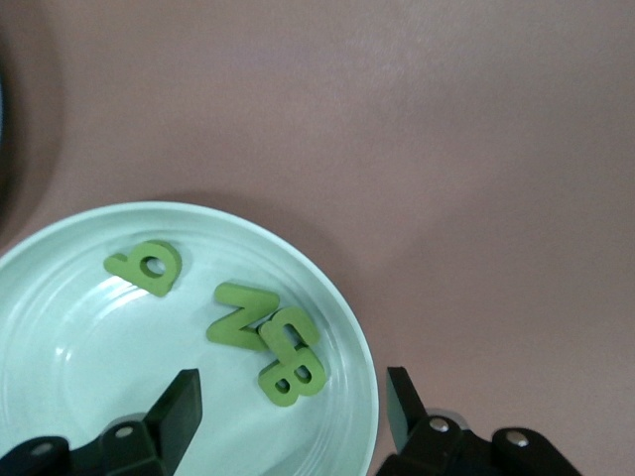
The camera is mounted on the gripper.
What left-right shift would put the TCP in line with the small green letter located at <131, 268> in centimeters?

Left: 7.9 cm.

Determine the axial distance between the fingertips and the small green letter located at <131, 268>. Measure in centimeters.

~2.5 cm.

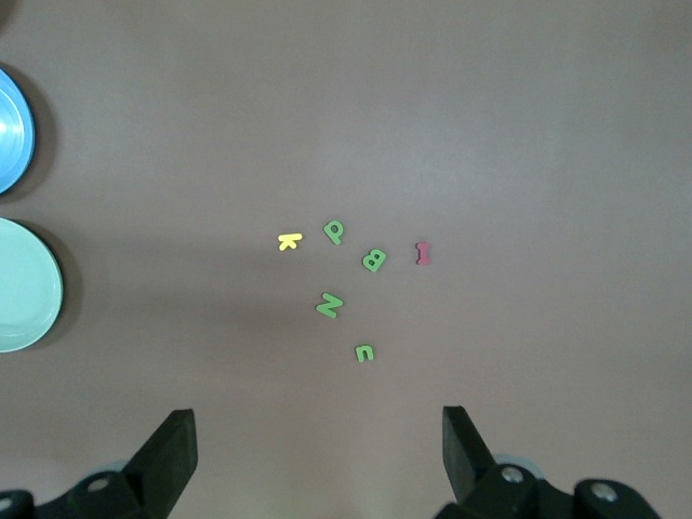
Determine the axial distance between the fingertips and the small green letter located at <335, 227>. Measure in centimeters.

~44.6 cm.

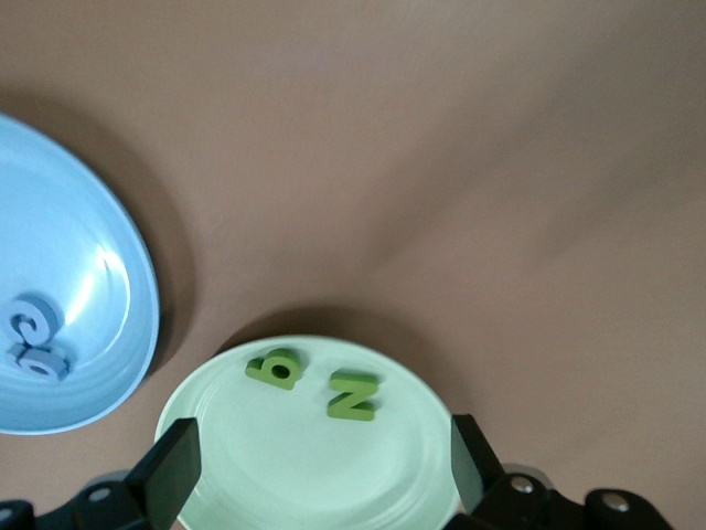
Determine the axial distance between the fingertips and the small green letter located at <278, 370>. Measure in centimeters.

~10.6 cm.

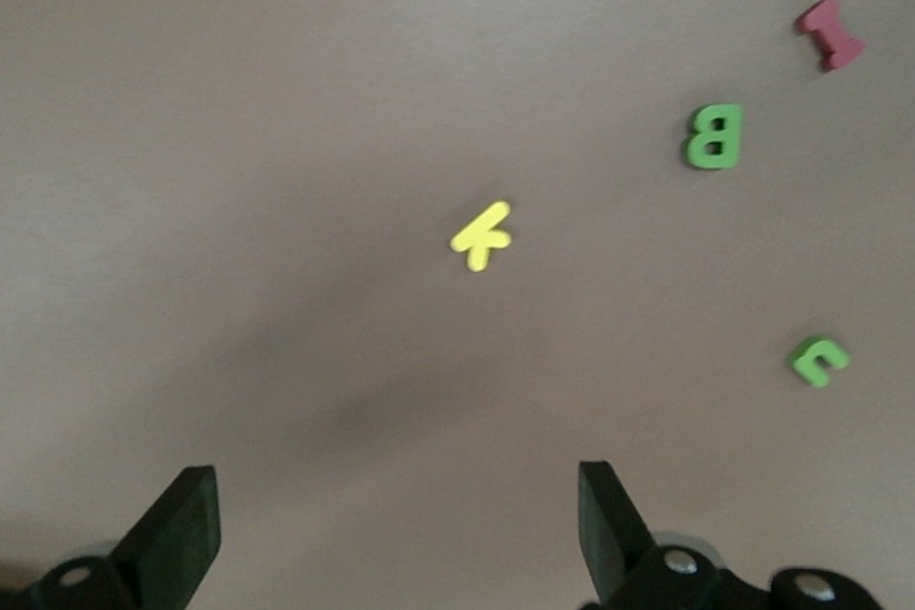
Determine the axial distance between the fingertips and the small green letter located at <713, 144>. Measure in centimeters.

~15.1 cm.

